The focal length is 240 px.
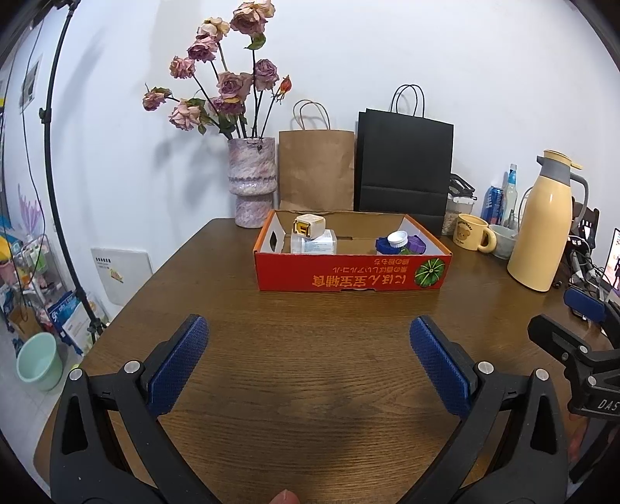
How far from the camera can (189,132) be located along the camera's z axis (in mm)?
622

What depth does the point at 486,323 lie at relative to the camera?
28.7cm

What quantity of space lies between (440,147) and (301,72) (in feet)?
1.41

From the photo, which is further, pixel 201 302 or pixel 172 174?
pixel 172 174

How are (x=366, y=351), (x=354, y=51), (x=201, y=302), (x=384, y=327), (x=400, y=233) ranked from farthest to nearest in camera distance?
(x=354, y=51) > (x=400, y=233) > (x=201, y=302) > (x=384, y=327) > (x=366, y=351)

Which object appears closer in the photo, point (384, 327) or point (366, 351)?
point (366, 351)

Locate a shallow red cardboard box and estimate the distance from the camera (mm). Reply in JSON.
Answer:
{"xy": [351, 273], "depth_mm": 359}

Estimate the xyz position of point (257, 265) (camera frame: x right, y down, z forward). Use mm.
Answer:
(-76, 30, 352)

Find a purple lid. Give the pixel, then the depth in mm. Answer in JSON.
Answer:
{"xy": [417, 244], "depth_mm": 440}

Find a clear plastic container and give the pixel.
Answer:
(313,243)

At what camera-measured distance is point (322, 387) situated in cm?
21.9

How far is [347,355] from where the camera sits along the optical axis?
25.9cm

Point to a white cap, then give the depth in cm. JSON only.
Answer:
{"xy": [397, 237], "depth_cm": 44.1}

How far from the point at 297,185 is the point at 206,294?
0.39 m

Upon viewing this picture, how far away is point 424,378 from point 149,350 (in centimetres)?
33.7

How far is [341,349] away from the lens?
269 mm

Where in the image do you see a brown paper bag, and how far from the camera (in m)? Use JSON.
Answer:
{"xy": [316, 171], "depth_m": 0.605}

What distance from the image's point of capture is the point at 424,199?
57.4 cm

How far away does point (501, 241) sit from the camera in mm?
473

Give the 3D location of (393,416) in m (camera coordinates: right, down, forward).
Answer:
(0.084, 0.167, 0.180)

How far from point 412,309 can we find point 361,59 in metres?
0.65

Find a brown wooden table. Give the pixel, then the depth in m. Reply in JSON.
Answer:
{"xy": [310, 349], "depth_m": 0.269}

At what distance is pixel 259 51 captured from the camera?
512 millimetres
